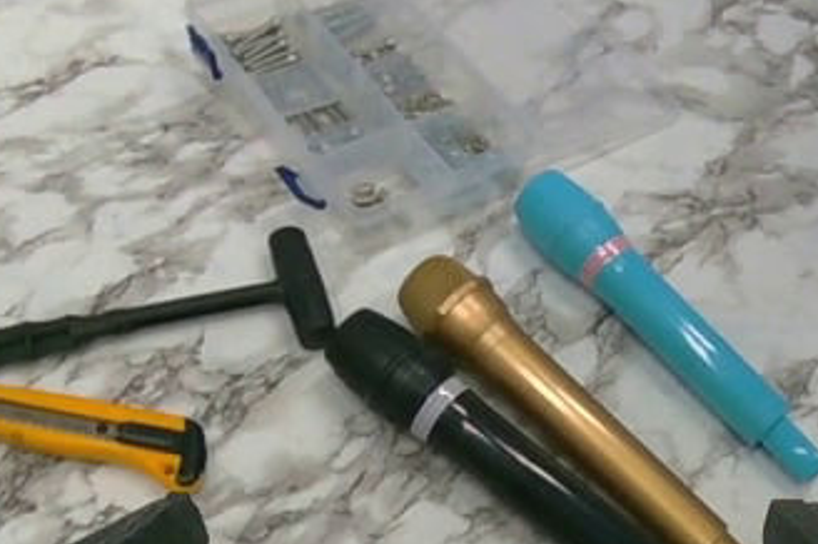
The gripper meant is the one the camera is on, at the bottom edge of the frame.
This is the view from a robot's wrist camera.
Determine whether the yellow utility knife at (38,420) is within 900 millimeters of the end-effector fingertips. yes
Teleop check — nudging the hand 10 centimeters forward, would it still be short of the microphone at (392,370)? yes
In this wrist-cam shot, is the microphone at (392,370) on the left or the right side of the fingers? left
